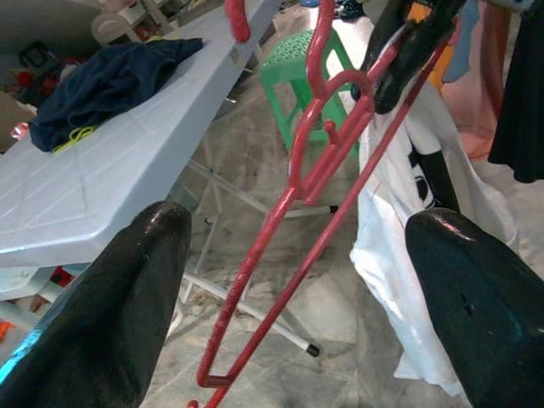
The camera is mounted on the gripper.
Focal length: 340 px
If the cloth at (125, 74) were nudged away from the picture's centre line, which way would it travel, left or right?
left
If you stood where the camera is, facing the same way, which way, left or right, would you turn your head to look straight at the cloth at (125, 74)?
left
